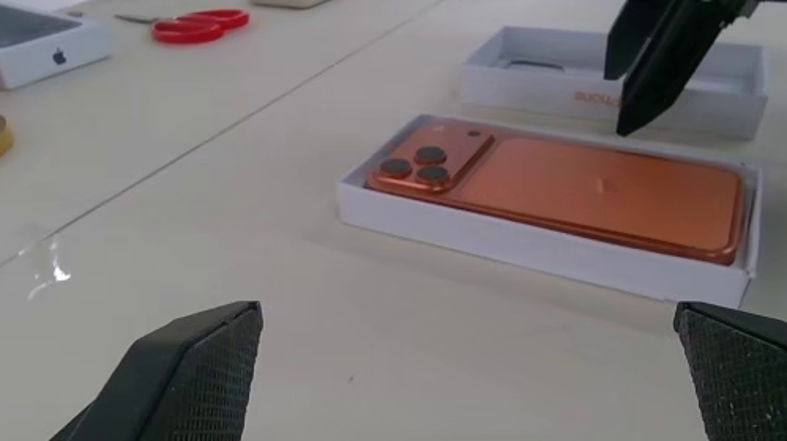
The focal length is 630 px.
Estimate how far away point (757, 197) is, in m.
0.258
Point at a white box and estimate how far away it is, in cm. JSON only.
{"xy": [658, 276], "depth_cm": 23.0}
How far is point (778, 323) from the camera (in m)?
0.085
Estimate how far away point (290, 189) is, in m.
0.314
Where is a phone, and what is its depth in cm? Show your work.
Position in the image: (666, 205)
Edge pixels: (390, 153), (744, 219)
Span in pixels = √((744 - 390)² + (219 - 153)²) = 360 px
Real span ≈ 15.4 cm
Depth = focal length × real span / span in pixels = 630 × 15.4 / 360 = 26.9 cm
